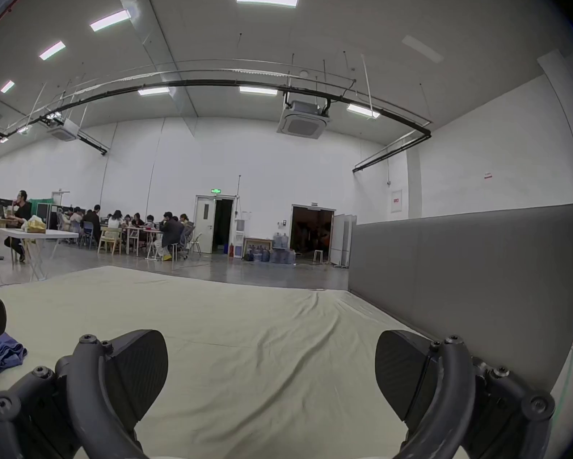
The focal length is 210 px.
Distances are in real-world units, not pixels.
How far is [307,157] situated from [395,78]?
4330 millimetres

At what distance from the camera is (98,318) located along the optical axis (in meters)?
0.490

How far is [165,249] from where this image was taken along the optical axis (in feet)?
14.385

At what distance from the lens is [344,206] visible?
785.3 cm

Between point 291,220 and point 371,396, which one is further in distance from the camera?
point 291,220

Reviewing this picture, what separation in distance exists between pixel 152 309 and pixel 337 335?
78.5 cm

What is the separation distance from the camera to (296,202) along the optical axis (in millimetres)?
7502

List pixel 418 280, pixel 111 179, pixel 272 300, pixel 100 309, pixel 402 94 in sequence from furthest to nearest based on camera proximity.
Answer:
pixel 111 179, pixel 402 94, pixel 272 300, pixel 418 280, pixel 100 309

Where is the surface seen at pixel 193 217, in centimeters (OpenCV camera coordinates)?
(-330.6, -44.8, 682.3)

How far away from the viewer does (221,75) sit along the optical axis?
14.983 feet

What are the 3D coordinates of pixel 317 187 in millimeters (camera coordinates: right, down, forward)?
(1191, -1571, 7673)

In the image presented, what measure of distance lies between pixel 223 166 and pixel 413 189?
7.337m

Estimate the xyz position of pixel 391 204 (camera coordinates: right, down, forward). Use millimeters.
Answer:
(4448, -1076, 8023)

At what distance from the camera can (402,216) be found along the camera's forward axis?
725.4 centimetres

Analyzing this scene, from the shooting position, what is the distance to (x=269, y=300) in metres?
1.111

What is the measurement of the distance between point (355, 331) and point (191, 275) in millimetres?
3600

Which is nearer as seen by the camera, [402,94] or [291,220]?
[402,94]

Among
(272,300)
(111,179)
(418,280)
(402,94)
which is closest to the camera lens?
(418,280)

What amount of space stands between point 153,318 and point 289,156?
755.0 cm

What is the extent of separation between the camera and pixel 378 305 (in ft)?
3.462

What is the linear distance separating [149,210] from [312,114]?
6434mm

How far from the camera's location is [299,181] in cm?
755.0

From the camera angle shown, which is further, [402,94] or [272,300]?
[402,94]
